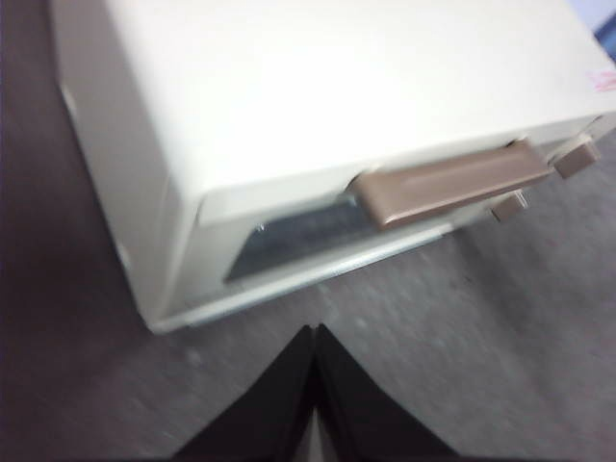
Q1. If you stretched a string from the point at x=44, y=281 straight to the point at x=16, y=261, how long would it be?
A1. 2.4 centimeters

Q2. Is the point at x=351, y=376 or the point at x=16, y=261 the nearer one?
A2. the point at x=351, y=376

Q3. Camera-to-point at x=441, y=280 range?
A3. 45.4 centimeters

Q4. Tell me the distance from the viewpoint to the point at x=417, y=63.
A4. 23.3 centimeters

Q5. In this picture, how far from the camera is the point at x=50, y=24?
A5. 41.9 centimeters

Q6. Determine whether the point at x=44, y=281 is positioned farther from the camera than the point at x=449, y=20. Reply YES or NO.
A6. YES

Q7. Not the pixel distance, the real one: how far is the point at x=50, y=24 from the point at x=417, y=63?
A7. 37.6 centimeters

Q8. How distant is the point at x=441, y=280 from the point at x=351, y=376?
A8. 38.5 centimeters

